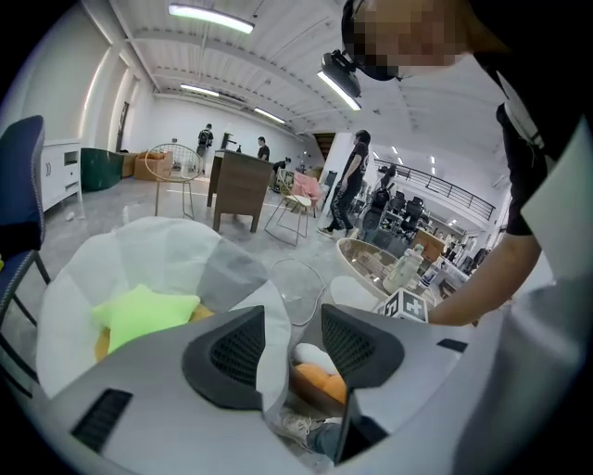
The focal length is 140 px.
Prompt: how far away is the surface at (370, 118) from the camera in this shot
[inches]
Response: 101.0 inches

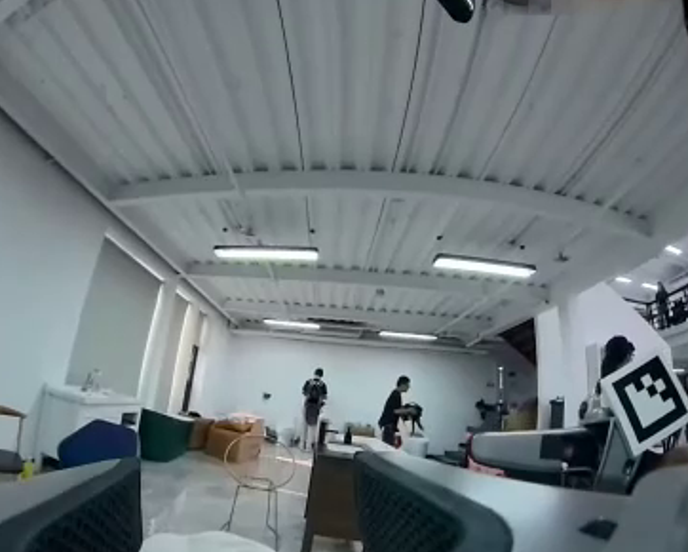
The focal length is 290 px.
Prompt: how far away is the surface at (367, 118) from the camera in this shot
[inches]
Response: 76.4 inches

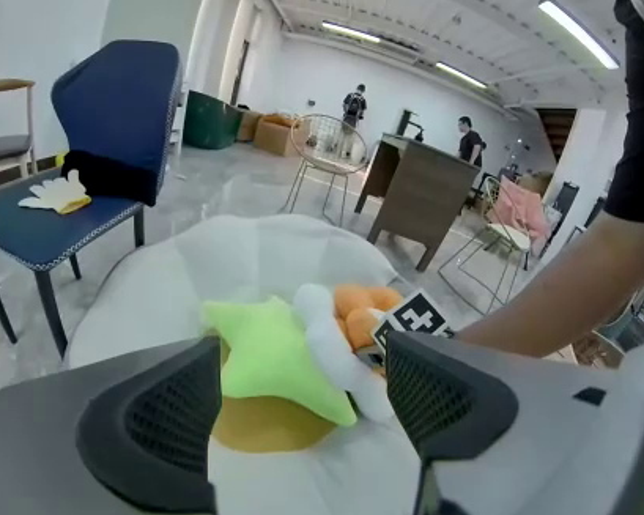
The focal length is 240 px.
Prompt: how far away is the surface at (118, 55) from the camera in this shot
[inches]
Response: 14.4 inches

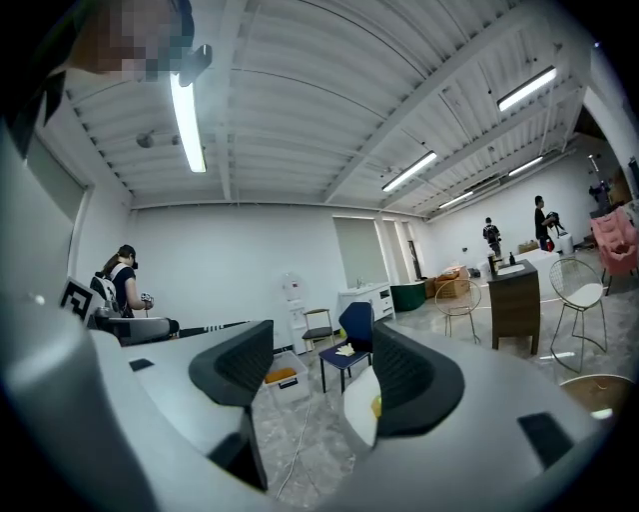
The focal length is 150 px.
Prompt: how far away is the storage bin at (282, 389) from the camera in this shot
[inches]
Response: 39.7 inches

